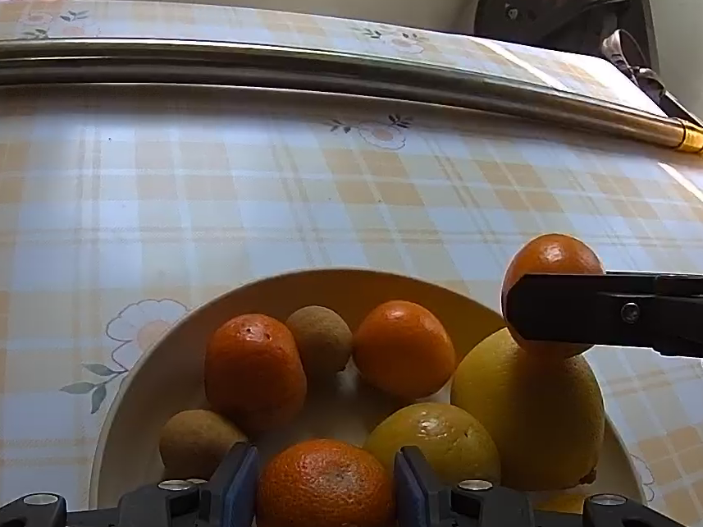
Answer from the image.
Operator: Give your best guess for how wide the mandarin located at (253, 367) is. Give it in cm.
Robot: 3.2 cm
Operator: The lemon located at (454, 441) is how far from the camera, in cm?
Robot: 18.1 cm
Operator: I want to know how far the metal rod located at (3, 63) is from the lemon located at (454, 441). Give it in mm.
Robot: 308 mm
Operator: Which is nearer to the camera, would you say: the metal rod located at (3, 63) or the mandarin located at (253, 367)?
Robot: the mandarin
